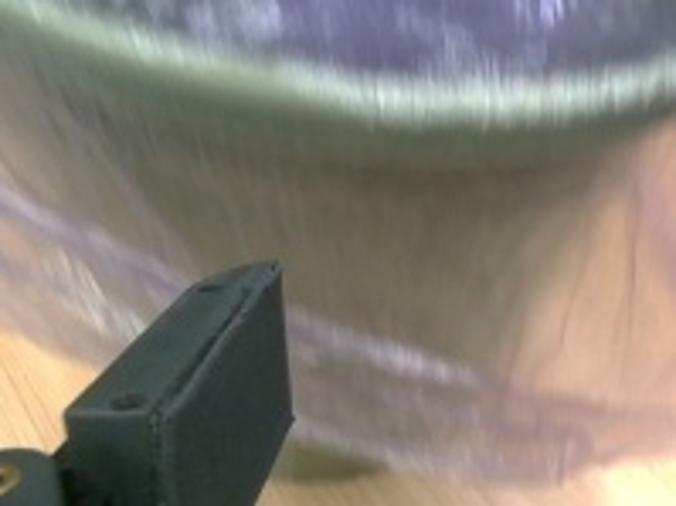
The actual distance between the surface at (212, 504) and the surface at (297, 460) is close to 20.5 cm.
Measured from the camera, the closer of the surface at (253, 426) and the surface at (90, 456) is the surface at (90, 456).
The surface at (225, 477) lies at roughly 8.1 cm from the camera.
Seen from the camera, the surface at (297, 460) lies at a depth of 27.7 cm.
